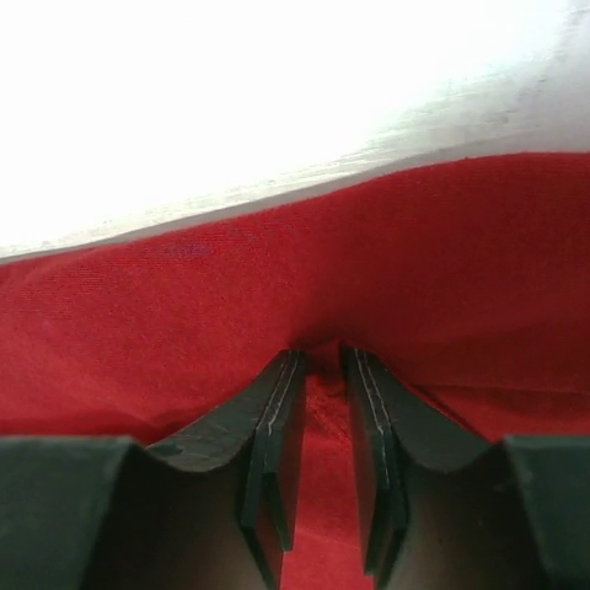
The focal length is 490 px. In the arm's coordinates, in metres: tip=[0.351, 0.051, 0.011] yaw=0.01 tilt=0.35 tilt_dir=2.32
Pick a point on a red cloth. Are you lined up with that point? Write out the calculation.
Red cloth: at (541, 291)
Going straight down, the gripper lands at: (317, 354)
Gap right in the picture ≈ 0.058 m
Gap up in the picture ≈ 0.031 m
Picture right, in the arm's axes = (cos(yaw), sin(yaw)) = (cos(0.01), sin(0.01)) = (1.000, 0.010)
Picture up, in the arm's axes = (-sin(yaw), cos(yaw)) = (-0.010, 1.000)
Move = gap right × picture right + gap up × picture up = 0.058 × (1.000, 0.010) + 0.031 × (-0.010, 1.000) = (0.058, 0.032) m
New position = tip + move = (0.351, 0.051) + (0.058, 0.032) = (0.409, 0.083) m
Distance to move = √(0.058² + 0.032²) = 0.066 m
Lined up (within 0.02 m)? 0.066 ≥ 0.02, so no
